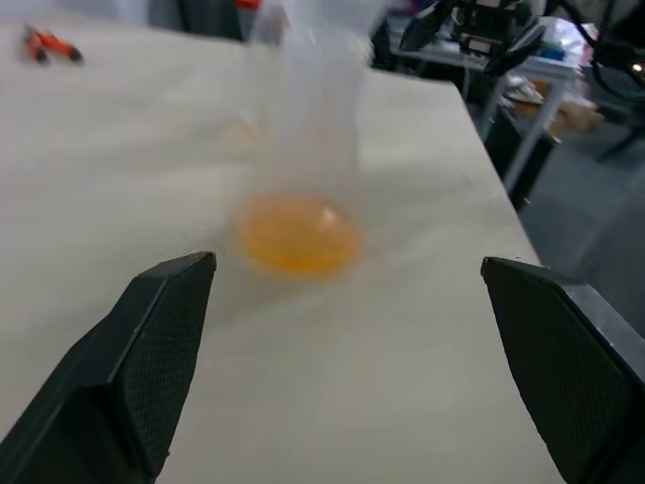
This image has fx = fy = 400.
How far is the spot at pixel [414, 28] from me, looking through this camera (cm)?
34.4 cm

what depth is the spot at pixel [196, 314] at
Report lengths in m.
0.086 m

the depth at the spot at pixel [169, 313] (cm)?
7.1 cm

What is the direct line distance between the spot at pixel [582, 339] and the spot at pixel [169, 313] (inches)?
2.8 in

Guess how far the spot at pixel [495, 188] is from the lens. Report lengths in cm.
41.2 cm

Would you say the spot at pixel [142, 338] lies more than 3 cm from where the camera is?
Yes

